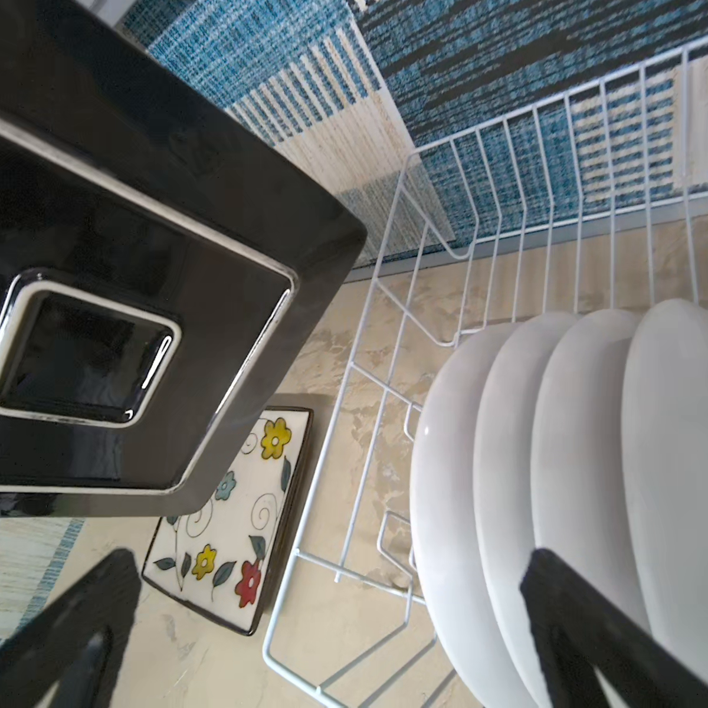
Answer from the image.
From the camera's view, does the dish rack at <481, 195> sit left or right of the gripper? -> right
Looking at the photo, should the gripper move up or down to increase its distance from the dish rack at <481, 195>? -> down
Given that the flowered square plate at <210, 554> won't move, must the dish rack at <481, 195> go left or right to reach it? -> left
Which direction in the image, down or up, should the flowered square plate at <210, 554> be moved toward the dish rack at <481, 195>? -> up
Advancing 100mm: do the gripper fingertips stop short of the flowered square plate at <210, 554>? -> Yes
